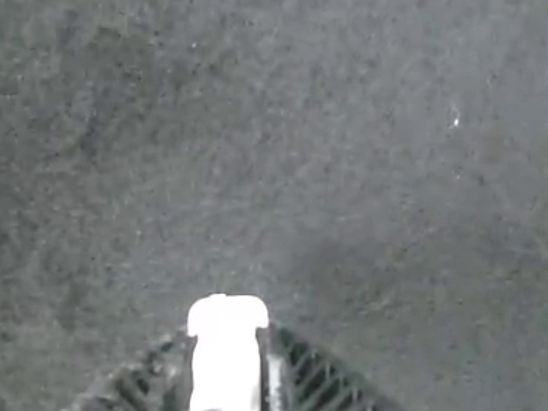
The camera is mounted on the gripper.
Given 30 cm, is the surface at column 300, row 204 nearer the camera than that? Write 1 for yes and 0 for no.
1

i need the depth for the surface at column 274, row 48
Tell me briefly.
The surface at column 274, row 48 sits about 15 cm away.

Need depth of the surface at column 303, row 313 from the camera. Tell me briefly.
Roughly 16 cm.

What's the range from the camera to the surface at column 425, row 183? Tell me briefly.
I'd estimate 16 cm.

How far off is the surface at column 274, row 48 from the surface at column 187, row 34? Tell me briefly.
About 2 cm apart.

What's the depth to the surface at column 198, row 74? Tell me briefly.
It's about 15 cm away.

